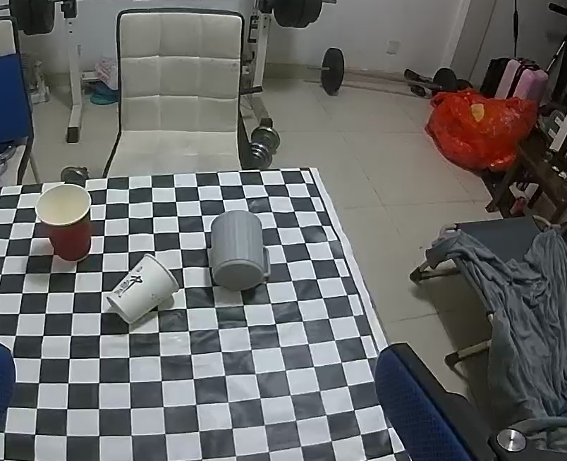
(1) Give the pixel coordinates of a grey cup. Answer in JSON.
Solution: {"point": [237, 251]}
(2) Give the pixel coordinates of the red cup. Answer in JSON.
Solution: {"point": [65, 223]}
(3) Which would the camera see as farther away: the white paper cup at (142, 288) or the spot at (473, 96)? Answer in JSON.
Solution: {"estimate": "spot at (473, 96)"}
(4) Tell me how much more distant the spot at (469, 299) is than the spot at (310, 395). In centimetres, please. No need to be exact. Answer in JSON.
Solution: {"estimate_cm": 118}
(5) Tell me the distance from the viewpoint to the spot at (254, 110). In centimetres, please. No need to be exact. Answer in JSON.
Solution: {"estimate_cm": 238}
